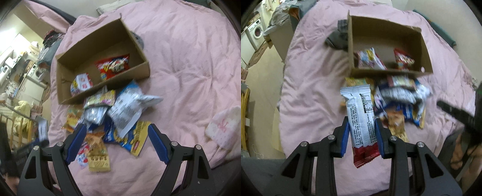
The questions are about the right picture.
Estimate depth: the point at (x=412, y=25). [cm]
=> 59.7
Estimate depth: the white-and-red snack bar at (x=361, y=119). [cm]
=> 10.8
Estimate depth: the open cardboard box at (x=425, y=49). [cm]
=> 25.3
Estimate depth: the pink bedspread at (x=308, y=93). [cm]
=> 22.5
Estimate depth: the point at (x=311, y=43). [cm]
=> 31.2
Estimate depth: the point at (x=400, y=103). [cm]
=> 24.1
